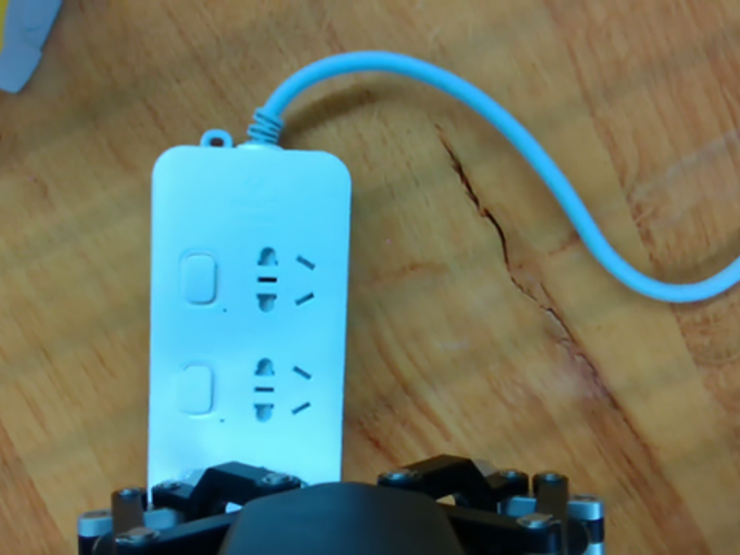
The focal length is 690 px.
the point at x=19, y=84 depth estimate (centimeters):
27
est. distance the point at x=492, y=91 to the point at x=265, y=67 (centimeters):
9
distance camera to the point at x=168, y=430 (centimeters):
26
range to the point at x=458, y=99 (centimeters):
28
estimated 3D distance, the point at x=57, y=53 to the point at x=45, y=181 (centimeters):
5
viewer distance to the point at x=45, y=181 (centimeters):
28
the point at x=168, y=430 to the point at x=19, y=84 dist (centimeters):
15
